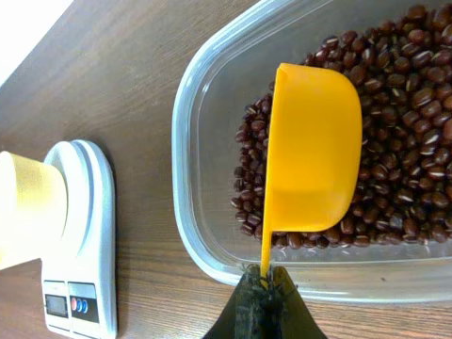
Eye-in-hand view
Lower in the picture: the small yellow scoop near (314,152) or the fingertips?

The fingertips.

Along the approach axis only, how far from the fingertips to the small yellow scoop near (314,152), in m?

0.030 metres.

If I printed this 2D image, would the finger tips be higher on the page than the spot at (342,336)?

Yes.

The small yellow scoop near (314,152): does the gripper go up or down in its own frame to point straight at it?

Up.

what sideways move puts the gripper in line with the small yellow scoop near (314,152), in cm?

Right 1.5 centimetres.

